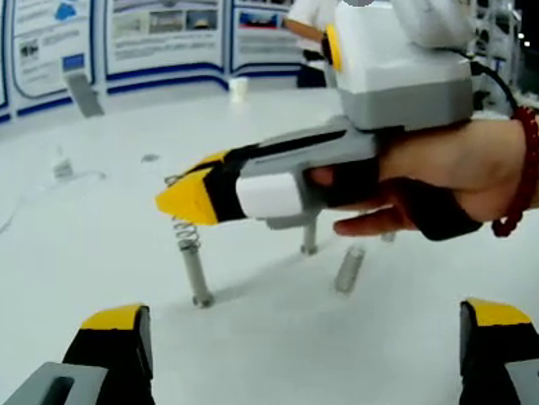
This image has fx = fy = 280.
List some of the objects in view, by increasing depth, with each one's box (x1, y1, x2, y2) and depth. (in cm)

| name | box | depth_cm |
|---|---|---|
| metal cylinder | [181, 247, 215, 308] | 19.3 |
| metal cylinder | [335, 245, 365, 295] | 22.9 |
| metal cylinder | [300, 217, 318, 256] | 26.2 |
| white paper cup | [228, 76, 249, 103] | 95.2 |

